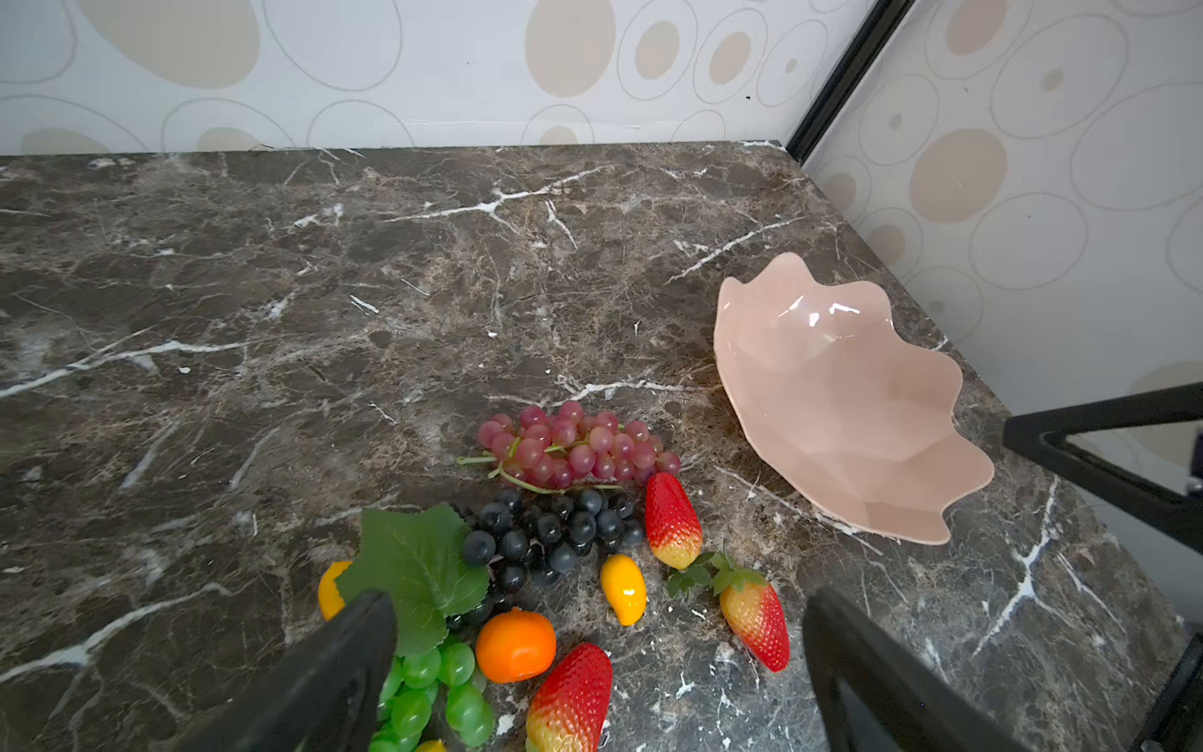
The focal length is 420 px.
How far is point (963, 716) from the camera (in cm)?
6.1
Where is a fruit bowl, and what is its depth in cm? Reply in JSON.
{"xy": [841, 398], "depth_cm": 41.5}
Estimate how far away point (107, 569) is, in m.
0.229
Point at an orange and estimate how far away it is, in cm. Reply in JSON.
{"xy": [515, 643], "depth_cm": 22.7}
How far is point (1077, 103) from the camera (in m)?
0.444
